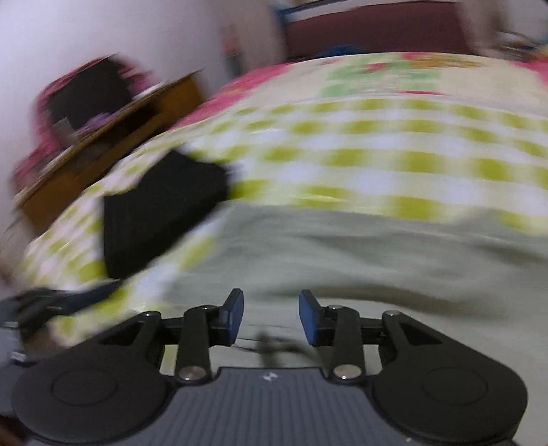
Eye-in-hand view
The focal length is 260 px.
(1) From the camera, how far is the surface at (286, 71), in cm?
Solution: ~108.4cm
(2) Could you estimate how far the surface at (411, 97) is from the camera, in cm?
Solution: ~48.7cm
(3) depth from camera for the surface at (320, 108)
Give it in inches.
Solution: ~22.4in
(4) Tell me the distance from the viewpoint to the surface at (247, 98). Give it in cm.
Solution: ~86.0cm
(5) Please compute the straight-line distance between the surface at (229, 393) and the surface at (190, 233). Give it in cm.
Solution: ~33.4cm
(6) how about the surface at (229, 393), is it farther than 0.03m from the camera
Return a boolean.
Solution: true
